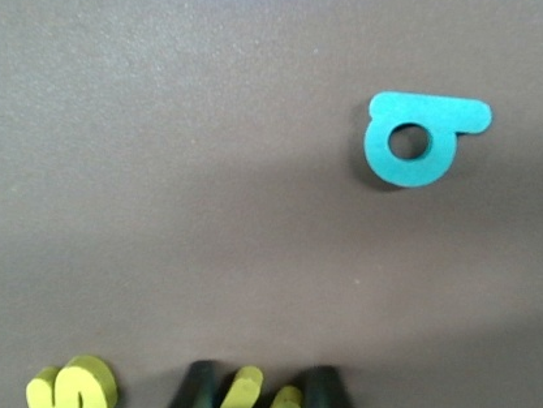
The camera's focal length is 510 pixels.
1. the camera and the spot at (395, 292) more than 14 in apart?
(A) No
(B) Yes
(A) No
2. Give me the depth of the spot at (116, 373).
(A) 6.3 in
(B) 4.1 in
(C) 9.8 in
(A) 6.3 in
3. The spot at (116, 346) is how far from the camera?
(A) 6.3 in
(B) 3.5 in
(A) 6.3 in
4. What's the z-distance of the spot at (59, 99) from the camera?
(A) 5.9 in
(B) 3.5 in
(A) 5.9 in
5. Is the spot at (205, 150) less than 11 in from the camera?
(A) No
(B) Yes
(B) Yes
